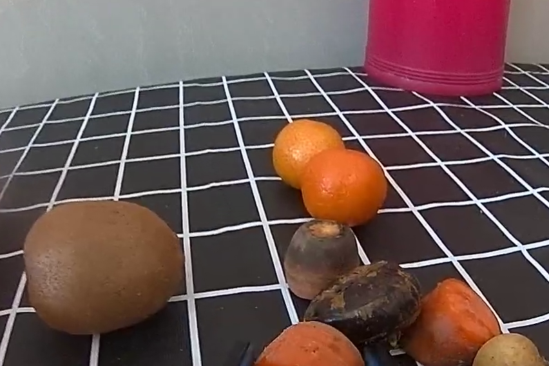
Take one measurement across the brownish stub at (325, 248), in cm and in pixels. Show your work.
Actual size ~ 3.2 cm
Opposite edges: (285, 277), (352, 230)
Apparent size = sqrt((352 - 285)**2 + (277 - 230)**2) = 82 px
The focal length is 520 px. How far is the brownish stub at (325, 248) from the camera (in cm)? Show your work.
Distance from the camera = focal length * actual size / apparent size = 520 * 3.2 / 82 = 20.3 cm
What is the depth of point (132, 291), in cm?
16.8
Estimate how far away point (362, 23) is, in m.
0.48
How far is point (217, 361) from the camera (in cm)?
17.5
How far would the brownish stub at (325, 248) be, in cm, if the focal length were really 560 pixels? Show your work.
Distance from the camera = focal length * actual size / apparent size = 560 * 3.2 / 82 = 21.9 cm
